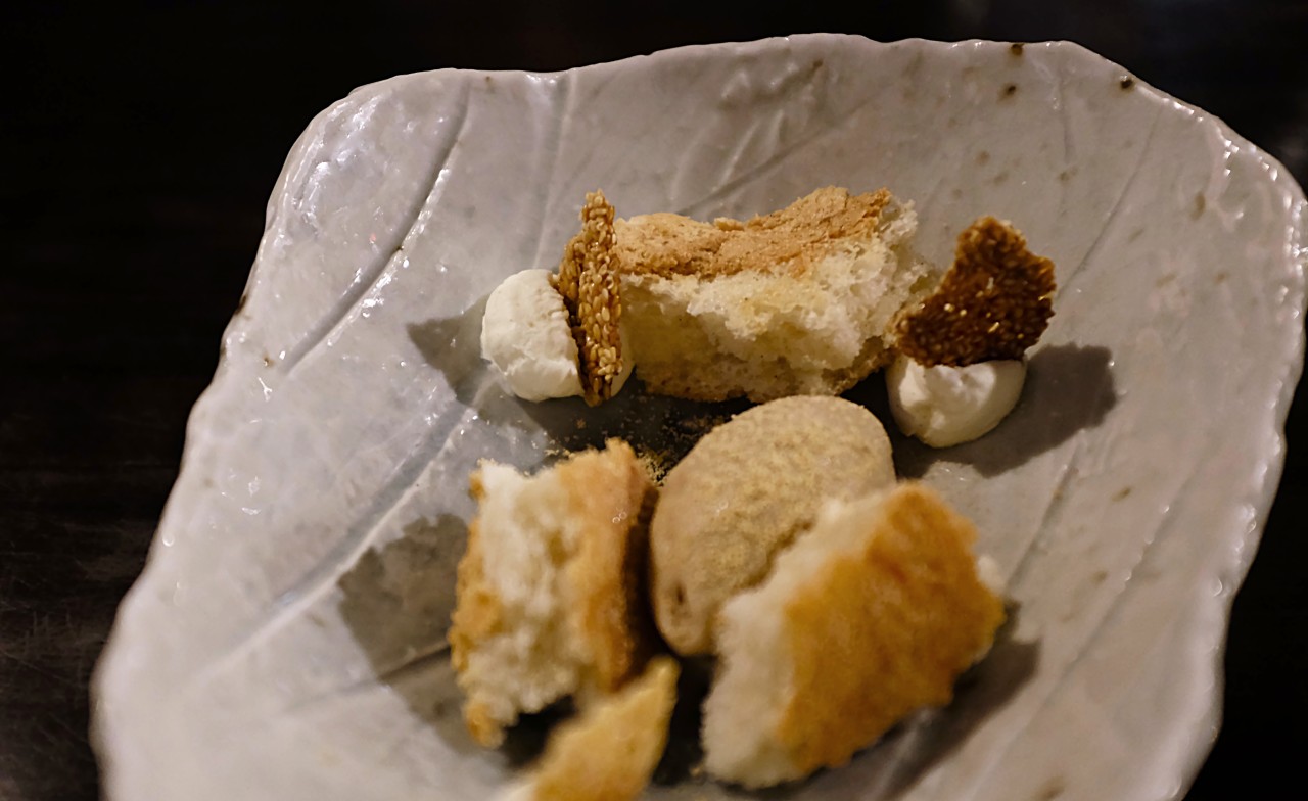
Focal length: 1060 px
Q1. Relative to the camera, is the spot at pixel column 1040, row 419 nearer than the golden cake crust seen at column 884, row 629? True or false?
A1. false

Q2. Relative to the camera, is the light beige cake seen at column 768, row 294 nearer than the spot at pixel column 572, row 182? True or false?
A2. true

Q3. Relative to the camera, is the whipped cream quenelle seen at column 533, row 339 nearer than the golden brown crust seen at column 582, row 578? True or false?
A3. false

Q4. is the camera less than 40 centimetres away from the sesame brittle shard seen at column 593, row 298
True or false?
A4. true

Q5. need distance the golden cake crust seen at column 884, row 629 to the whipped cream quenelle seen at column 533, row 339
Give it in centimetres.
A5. The 3D distance between the golden cake crust seen at column 884, row 629 and the whipped cream quenelle seen at column 533, row 339 comes to 8.4 centimetres.

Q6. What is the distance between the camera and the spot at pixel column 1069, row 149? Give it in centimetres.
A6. The distance from the camera to the spot at pixel column 1069, row 149 is 18.7 centimetres.

